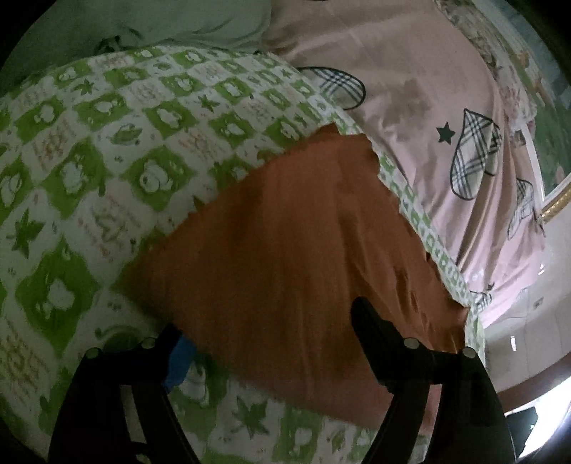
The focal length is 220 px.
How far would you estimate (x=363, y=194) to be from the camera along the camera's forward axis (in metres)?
0.235

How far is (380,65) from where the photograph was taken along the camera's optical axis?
0.849ft

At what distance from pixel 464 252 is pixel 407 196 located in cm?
27.9

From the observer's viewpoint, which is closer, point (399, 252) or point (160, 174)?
point (160, 174)

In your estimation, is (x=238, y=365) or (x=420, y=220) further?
(x=420, y=220)

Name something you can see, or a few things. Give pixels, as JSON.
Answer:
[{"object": "cloth", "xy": [303, 243]}]

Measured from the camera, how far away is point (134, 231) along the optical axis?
0.318 feet

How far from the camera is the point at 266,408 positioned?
0.305ft

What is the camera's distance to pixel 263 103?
21.7 cm

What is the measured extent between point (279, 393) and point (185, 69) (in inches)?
11.78

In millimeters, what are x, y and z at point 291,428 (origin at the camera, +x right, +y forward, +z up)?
(6, 93, -109)

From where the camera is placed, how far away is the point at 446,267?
431mm

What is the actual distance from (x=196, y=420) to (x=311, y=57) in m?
0.473

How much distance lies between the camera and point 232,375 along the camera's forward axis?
93 mm

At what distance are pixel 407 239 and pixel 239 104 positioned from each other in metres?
0.281

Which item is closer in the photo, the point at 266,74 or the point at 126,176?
the point at 126,176

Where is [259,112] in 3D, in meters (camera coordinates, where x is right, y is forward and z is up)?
(-0.022, 0.207, 0.136)

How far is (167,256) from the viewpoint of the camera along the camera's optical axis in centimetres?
9.0
